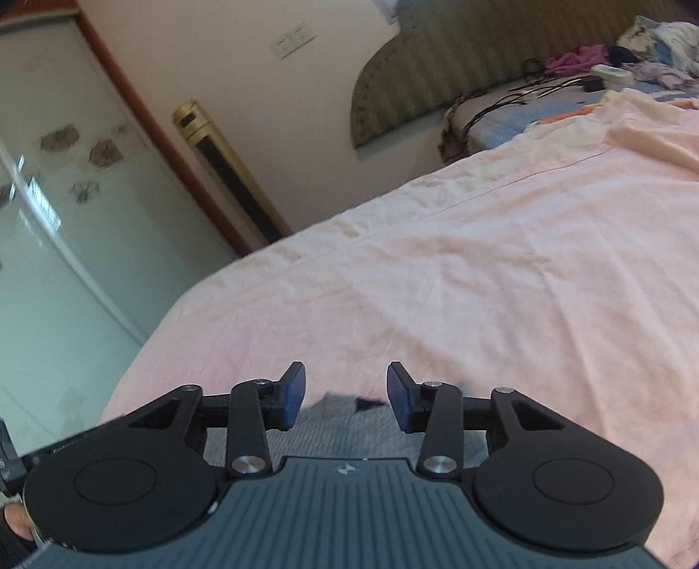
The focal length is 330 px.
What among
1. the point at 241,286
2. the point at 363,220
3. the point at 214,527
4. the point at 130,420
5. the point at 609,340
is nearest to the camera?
the point at 214,527

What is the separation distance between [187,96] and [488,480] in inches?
63.20

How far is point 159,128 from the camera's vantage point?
48.88 inches

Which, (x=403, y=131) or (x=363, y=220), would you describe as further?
(x=403, y=131)

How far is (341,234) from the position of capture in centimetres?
51.7

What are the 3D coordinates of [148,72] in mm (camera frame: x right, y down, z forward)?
(-947, -1015, 1079)

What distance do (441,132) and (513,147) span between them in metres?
0.709

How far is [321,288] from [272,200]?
1.117 m

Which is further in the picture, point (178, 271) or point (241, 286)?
point (178, 271)

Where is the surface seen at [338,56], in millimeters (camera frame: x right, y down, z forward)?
(-38, -879, 1034)

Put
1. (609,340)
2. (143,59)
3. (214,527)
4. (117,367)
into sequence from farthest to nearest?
(143,59) > (117,367) > (609,340) > (214,527)

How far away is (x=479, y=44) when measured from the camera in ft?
2.926

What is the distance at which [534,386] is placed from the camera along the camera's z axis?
165 millimetres

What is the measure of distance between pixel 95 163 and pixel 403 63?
1256 mm

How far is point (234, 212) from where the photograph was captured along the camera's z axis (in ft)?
4.924

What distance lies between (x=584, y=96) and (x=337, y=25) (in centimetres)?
91.2

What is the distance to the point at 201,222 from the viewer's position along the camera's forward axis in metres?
1.436

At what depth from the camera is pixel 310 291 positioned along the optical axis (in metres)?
0.421

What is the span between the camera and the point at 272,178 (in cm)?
135.4

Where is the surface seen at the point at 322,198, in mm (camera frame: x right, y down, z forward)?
(-119, -377, 1394)

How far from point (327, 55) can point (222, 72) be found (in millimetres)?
457

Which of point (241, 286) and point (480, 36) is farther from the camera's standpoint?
point (480, 36)

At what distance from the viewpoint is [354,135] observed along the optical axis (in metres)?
1.195
